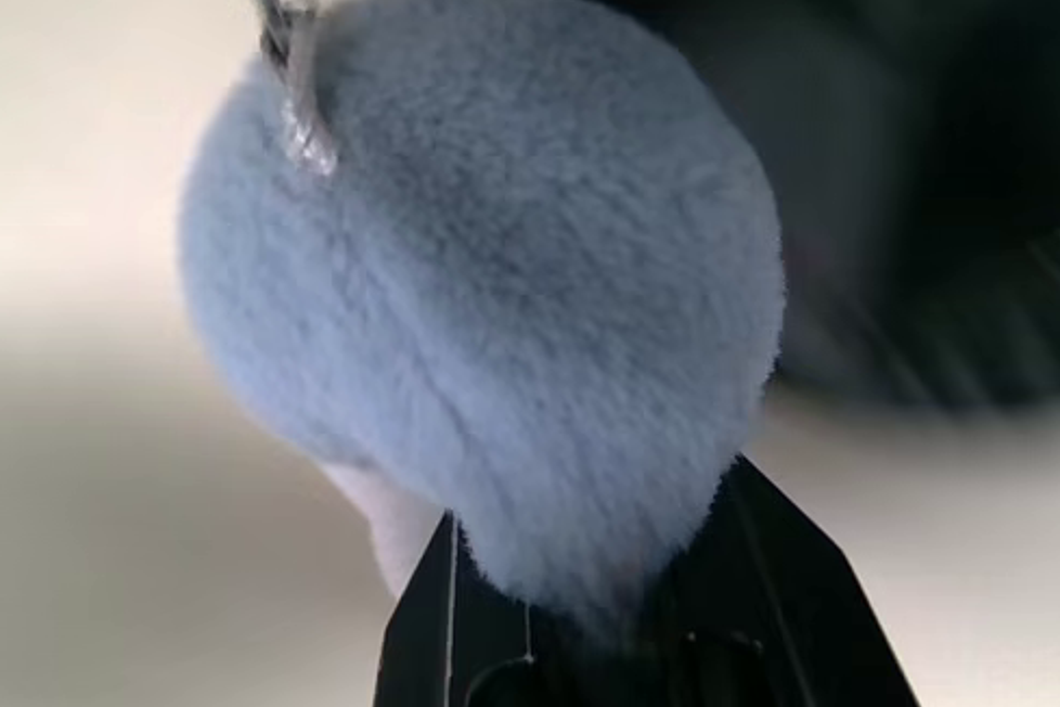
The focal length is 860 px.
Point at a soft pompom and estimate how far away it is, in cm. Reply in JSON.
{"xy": [512, 317], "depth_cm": 6.3}
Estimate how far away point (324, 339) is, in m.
0.065
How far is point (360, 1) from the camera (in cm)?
7.1
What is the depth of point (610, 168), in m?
0.065
